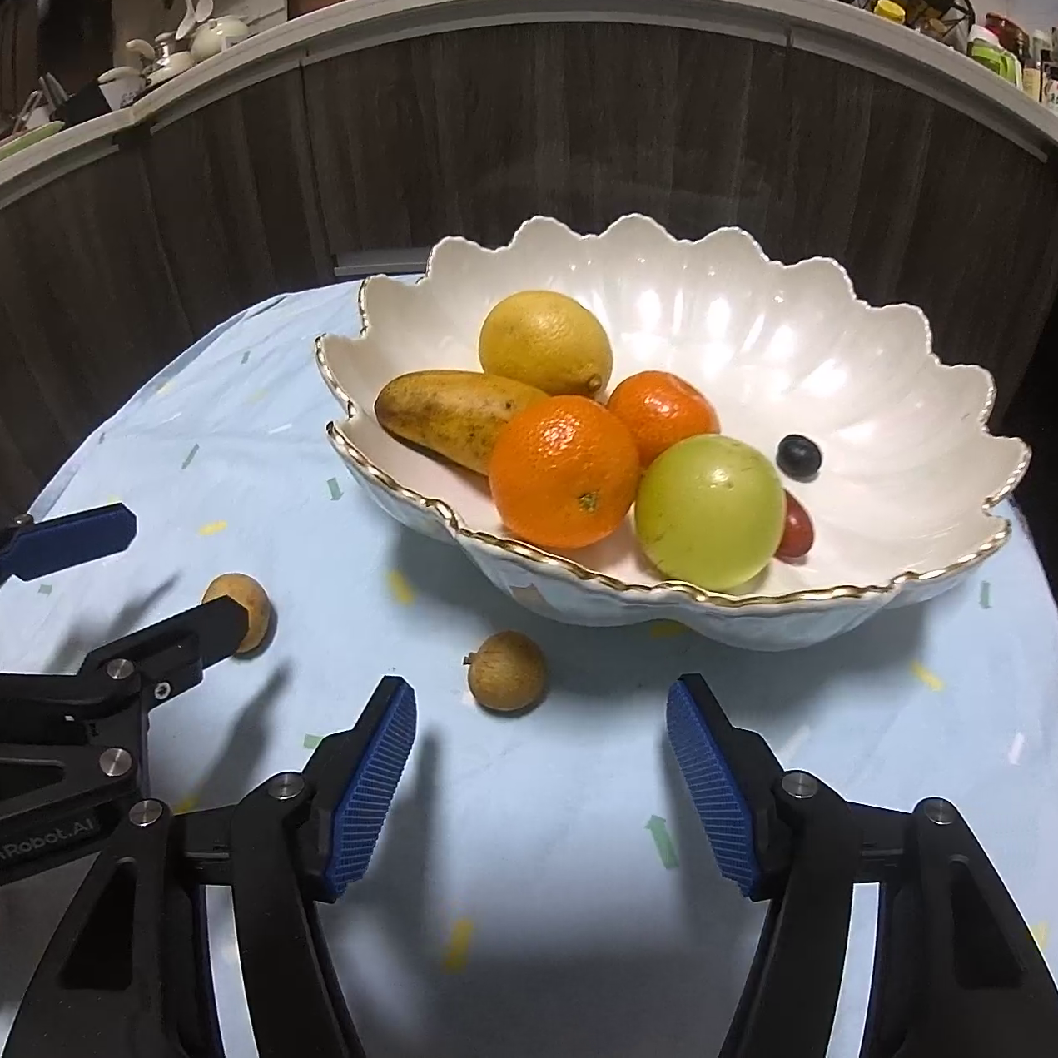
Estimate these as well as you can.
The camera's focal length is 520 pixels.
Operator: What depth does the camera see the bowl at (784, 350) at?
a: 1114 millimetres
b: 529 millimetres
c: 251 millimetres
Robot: c: 251 millimetres
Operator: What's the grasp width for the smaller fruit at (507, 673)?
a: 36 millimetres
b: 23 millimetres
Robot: b: 23 millimetres
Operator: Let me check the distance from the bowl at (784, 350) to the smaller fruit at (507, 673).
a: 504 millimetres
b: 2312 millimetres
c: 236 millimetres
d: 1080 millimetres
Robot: c: 236 millimetres
